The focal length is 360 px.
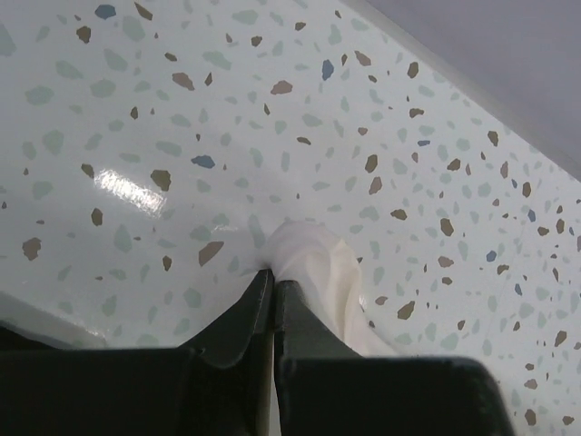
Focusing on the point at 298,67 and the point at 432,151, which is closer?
the point at 298,67

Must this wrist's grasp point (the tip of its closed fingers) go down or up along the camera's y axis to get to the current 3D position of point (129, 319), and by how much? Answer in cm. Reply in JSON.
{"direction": "down", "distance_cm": 5.5}

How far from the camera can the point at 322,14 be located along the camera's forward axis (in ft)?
1.156

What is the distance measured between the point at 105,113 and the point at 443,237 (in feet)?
1.140

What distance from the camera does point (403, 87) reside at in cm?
37.8

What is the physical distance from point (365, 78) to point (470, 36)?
12.4cm

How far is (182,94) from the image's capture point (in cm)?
30.6

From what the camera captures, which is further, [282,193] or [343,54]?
[343,54]

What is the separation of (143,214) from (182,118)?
8.9 centimetres

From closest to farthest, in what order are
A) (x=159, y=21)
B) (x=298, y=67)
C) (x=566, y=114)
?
1. (x=159, y=21)
2. (x=298, y=67)
3. (x=566, y=114)

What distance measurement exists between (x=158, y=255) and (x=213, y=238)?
4.7 cm

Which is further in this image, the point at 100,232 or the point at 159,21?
the point at 159,21

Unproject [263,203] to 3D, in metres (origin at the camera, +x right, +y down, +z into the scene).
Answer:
(-0.030, -0.016, 0.324)

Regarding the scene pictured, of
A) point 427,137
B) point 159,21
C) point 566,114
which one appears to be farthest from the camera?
point 566,114

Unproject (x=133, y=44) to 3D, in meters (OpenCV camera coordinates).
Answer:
(-0.137, -0.149, 0.296)

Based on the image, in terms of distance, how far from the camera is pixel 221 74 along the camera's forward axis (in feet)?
1.044

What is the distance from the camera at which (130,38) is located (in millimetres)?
296

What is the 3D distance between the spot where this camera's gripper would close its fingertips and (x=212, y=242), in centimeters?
17.3

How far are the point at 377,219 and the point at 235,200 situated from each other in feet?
0.473

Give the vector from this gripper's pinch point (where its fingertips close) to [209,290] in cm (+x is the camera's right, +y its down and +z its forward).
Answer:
(-6.7, 3.5, 15.7)

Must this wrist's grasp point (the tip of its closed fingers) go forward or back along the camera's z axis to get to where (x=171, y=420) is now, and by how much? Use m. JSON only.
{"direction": "back", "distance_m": 0.116}

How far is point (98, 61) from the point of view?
0.287 metres

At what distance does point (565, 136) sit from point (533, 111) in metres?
0.059

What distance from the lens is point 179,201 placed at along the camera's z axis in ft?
0.989

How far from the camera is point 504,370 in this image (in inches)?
15.84

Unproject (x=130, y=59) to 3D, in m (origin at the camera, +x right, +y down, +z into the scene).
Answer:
(-0.140, -0.136, 0.295)

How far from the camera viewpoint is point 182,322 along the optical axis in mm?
297
